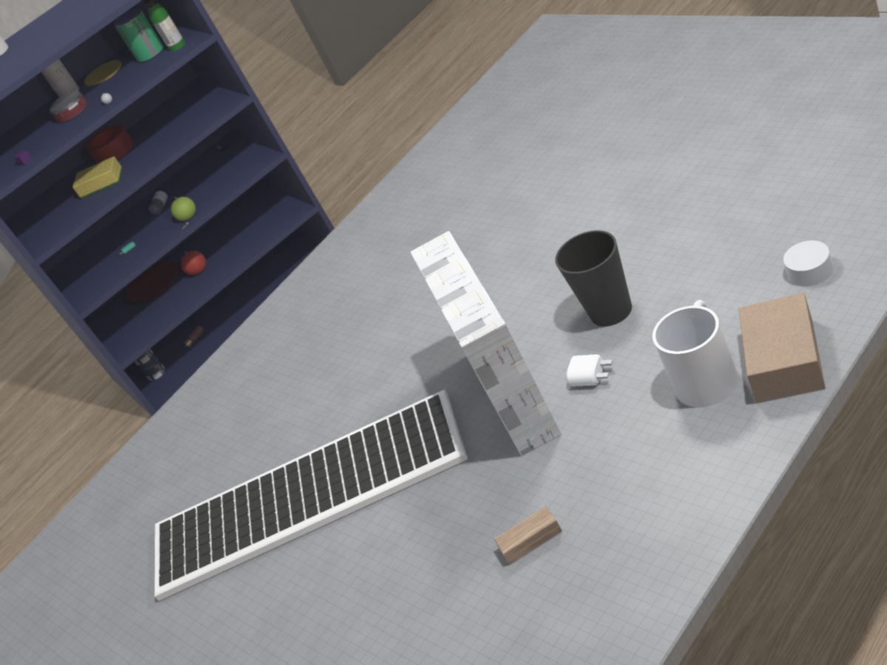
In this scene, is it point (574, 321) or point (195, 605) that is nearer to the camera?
point (195, 605)

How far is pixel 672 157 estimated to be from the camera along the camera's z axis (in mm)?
1766

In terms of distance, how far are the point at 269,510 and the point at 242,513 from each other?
0.042 m

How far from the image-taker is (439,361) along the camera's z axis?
5.381 ft

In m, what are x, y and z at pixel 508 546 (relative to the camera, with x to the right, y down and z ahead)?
(0.071, 0.236, 1.322)

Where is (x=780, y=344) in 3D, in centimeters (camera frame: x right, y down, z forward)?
(37.8, 1.4, 134.2)

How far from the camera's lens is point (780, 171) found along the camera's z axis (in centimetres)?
164.0

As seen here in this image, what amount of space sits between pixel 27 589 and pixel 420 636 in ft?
2.102

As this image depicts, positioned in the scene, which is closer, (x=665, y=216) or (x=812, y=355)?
(x=812, y=355)

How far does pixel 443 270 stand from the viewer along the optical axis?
4.765 ft

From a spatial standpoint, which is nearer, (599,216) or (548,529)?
(548,529)

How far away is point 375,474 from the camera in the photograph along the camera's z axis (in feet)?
4.925

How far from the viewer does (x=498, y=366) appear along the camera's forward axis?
53.58 inches

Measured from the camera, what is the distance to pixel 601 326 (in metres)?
1.558

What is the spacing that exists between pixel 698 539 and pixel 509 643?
0.742ft

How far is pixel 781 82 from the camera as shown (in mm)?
1793

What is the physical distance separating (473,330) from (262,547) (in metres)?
0.405
